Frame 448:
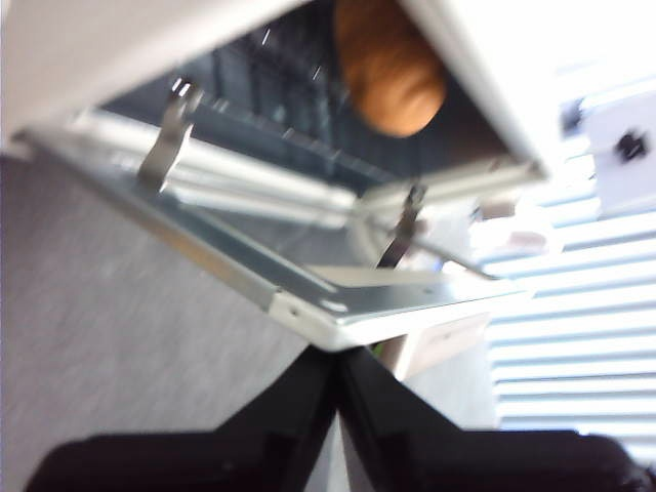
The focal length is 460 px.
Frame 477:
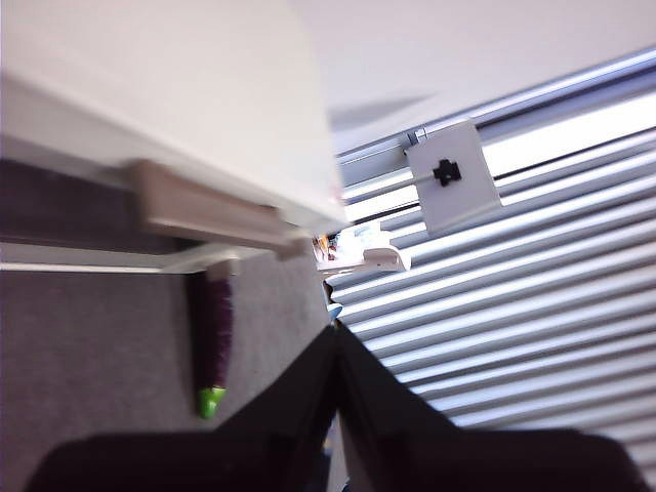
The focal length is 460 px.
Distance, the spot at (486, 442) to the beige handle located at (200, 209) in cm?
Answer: 18.3 cm.
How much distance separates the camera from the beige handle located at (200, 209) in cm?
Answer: 21.5 cm.
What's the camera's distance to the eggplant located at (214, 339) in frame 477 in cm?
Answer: 47.9 cm.
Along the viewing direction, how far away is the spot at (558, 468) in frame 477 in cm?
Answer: 5.1 cm.
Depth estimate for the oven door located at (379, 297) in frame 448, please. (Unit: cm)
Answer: 13.5 cm.
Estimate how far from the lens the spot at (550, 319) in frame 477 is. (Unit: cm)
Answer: 245.6 cm.
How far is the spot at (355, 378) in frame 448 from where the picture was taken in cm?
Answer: 9.7 cm.
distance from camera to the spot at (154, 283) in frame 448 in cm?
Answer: 28.2 cm.
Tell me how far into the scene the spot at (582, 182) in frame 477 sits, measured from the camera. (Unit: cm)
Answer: 229.4 cm.
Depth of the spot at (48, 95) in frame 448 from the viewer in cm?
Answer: 15.8 cm.
